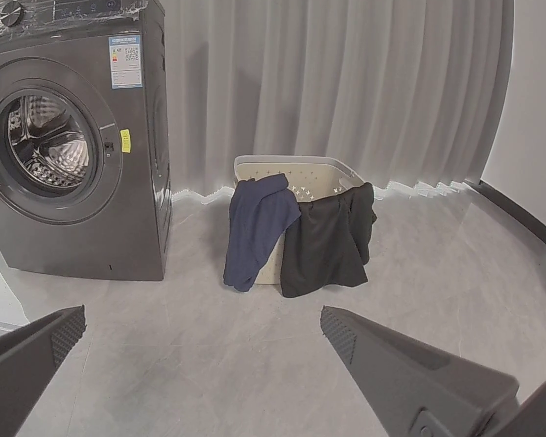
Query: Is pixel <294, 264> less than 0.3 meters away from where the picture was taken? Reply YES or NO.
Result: NO
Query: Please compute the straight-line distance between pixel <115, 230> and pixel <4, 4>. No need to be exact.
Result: 63 centimeters
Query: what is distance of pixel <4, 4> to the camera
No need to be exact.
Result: 21 centimeters
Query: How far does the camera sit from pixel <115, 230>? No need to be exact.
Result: 60 centimeters
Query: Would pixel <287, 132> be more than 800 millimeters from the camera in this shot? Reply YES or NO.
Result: YES
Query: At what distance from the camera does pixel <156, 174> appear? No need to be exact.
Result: 60 centimeters
